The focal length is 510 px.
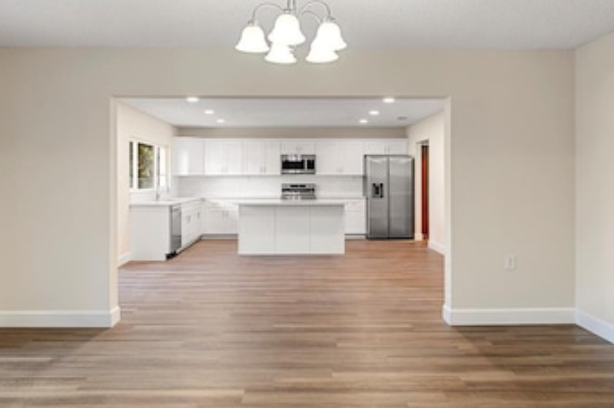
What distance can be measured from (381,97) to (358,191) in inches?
251

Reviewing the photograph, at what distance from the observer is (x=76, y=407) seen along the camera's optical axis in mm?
2918

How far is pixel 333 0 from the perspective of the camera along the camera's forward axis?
3.09 m

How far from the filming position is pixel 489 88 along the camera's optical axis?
14.5 feet

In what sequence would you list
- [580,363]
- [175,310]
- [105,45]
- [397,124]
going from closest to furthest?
[580,363]
[105,45]
[175,310]
[397,124]

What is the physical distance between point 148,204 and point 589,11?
20.5 ft

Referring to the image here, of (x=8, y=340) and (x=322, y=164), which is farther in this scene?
(x=322, y=164)

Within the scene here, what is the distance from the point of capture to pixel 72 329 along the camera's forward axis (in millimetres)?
4340

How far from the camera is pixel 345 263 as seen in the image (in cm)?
766

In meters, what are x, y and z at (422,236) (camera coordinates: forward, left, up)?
(10.30, -2.30, -0.62)

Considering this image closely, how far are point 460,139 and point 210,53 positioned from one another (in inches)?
88.8

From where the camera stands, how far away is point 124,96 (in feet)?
14.3

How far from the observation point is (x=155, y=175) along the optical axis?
9.05m

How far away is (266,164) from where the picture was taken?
34.2 ft

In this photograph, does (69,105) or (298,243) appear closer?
(69,105)

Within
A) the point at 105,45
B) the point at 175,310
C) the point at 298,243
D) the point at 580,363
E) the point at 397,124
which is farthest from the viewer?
the point at 397,124

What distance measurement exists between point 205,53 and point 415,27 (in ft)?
5.73

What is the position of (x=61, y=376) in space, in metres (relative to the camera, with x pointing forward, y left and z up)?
(3.34, 1.57, -1.10)

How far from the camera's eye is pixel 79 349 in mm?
3855

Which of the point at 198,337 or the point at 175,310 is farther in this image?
the point at 175,310

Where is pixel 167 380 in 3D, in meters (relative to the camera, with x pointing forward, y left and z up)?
(3.30, 0.88, -1.10)

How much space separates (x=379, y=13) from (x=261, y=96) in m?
1.41

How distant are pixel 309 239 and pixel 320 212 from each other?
47cm
